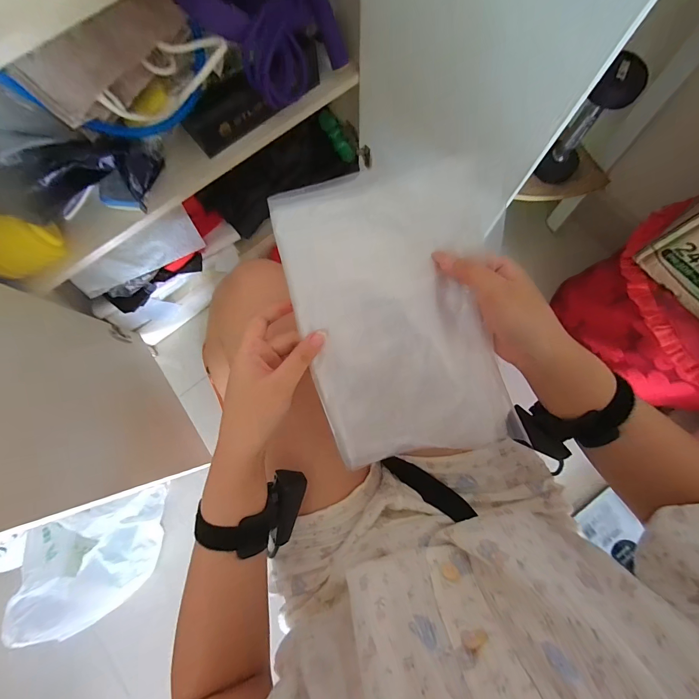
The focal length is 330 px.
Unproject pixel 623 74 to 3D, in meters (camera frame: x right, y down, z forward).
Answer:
(0.437, -0.439, 0.532)

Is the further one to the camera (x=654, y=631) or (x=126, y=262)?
(x=126, y=262)

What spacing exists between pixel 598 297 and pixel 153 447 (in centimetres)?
90.8

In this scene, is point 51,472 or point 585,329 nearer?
point 51,472

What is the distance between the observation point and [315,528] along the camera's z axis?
37.8 centimetres

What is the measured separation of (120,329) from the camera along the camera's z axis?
2.412 feet

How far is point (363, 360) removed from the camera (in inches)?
12.23

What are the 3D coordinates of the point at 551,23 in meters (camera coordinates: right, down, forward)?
(0.208, -0.335, 0.343)

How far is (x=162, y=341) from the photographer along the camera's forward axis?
36.23 inches

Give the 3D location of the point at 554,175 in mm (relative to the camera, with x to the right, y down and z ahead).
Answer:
(445, -378, 723)

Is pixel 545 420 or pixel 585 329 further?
pixel 585 329

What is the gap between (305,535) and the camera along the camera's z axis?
378mm

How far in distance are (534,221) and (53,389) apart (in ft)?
3.655

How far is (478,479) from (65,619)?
76.6cm

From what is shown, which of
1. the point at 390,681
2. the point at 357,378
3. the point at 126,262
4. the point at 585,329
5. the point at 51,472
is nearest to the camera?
the point at 390,681

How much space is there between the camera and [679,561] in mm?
239

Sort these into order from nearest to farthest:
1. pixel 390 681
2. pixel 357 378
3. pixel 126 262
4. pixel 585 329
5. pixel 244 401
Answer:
pixel 390 681 < pixel 244 401 < pixel 357 378 < pixel 126 262 < pixel 585 329

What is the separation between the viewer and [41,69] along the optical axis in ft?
1.404

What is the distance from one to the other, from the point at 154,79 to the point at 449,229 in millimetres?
507

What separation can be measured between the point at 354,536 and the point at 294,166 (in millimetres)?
772

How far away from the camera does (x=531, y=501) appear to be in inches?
14.89

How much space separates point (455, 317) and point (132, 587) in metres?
0.872

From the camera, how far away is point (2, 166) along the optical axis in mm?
426
